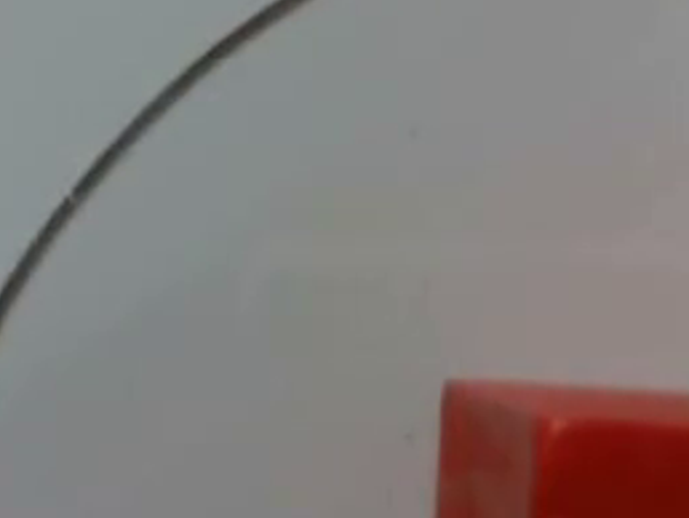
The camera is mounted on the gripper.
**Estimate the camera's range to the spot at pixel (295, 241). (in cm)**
Around 14.3 centimetres.

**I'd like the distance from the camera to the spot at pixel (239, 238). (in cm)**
Roughly 14.3 centimetres.

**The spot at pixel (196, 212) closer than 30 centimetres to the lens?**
Yes

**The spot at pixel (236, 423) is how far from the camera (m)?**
Estimated at 0.142 metres.

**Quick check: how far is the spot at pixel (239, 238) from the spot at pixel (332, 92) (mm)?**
Best guess: 15 millimetres.

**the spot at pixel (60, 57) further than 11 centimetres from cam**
Yes

